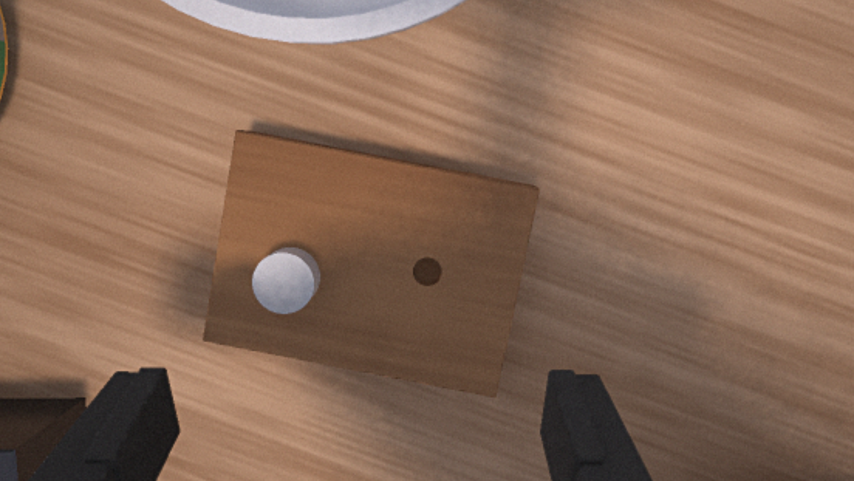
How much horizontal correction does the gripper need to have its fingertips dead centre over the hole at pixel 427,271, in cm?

2

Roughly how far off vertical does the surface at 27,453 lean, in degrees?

0

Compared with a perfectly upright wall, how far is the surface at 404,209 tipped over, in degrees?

90

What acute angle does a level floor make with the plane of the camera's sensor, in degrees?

11

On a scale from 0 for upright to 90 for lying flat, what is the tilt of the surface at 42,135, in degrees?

90

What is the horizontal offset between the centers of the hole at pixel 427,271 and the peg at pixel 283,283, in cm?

3

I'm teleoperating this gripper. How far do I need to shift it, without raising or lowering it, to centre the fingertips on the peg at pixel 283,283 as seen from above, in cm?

3

